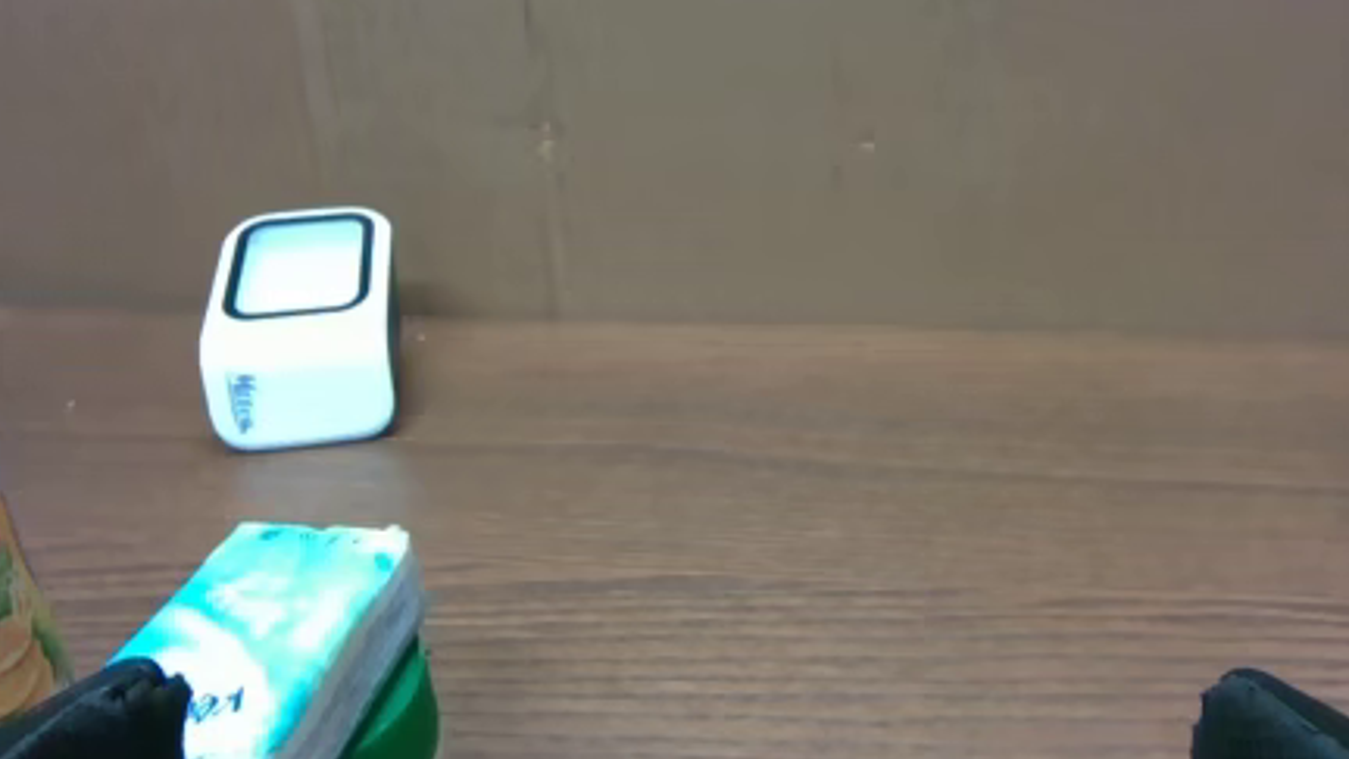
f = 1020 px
Measure the width of the white barcode scanner near (298, 348) from the image.
A) 2.1 cm B) 9.3 cm C) 19.7 cm D) 4.4 cm
Answer: B
Depth estimate for the white barcode scanner near (298, 348), please.
A) 31.9 cm B) 49.1 cm
Answer: B
